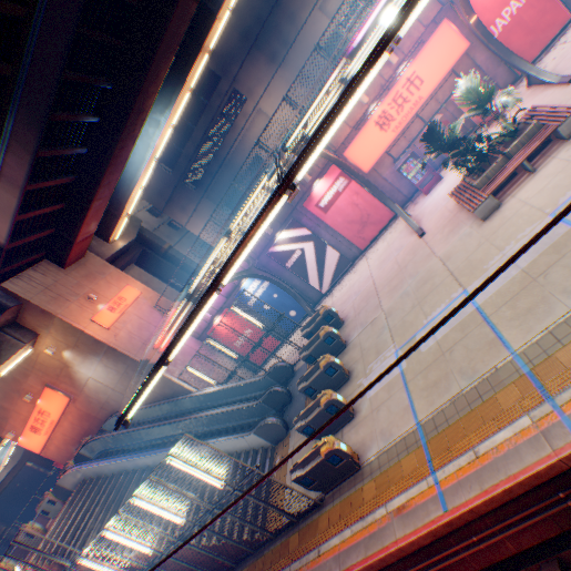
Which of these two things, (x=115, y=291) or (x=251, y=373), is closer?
(x=115, y=291)

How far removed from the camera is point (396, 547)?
7.76m

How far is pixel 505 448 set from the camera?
7.03 meters

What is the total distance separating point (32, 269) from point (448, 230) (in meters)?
21.7

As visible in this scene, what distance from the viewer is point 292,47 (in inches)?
1342

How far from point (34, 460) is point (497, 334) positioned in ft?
192

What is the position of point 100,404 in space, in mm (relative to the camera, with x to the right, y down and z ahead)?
(-11464, 7397, 21827)

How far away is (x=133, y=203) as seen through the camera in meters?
26.4

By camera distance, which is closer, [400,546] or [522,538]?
[522,538]

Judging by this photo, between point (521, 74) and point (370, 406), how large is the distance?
48.1 ft

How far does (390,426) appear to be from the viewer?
10207 mm

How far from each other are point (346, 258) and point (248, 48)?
2576cm

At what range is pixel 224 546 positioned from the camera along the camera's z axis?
1224 cm

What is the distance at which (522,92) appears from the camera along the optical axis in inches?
611

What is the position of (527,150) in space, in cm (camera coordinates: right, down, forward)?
(778, -432, 1151)

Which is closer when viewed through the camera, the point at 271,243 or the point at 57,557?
the point at 57,557

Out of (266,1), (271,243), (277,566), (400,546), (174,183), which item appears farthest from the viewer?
(174,183)

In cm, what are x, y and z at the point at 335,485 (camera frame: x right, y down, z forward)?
(155, 620, 1069)

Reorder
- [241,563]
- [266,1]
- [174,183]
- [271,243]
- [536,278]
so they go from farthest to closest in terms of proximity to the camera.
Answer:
[174,183] > [266,1] > [271,243] > [241,563] > [536,278]

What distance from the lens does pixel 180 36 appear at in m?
17.4

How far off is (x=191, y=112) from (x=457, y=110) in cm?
2944

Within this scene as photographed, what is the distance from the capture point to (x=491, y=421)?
7601mm

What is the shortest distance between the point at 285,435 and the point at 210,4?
74.4 feet
